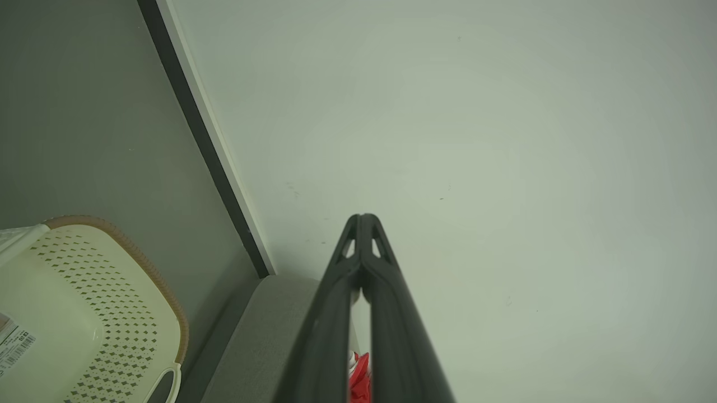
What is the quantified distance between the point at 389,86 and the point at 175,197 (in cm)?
51.9

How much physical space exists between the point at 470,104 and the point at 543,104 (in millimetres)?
145

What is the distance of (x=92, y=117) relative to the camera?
1.348ft

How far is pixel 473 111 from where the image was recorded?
0.559m

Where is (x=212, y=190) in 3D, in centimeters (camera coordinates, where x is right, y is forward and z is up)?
(-39.1, 69.4, 6.6)

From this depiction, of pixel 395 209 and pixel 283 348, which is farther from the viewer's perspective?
pixel 395 209

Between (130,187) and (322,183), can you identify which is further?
(322,183)

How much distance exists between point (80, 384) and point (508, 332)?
1069mm

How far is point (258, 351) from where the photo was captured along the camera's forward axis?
0.597 metres

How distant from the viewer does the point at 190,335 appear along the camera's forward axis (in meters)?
0.612

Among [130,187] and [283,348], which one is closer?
[130,187]

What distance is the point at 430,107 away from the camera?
56.2 cm

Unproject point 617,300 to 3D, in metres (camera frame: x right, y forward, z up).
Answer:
(0.764, 0.778, -0.257)

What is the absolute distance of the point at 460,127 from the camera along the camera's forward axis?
58.1 centimetres

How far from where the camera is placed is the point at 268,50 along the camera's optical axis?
51.2 cm

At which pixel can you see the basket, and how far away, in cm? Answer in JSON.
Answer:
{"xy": [95, 313], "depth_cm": 39.6}

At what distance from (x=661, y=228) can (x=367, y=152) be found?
2.484ft

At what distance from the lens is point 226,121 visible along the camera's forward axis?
0.596 m
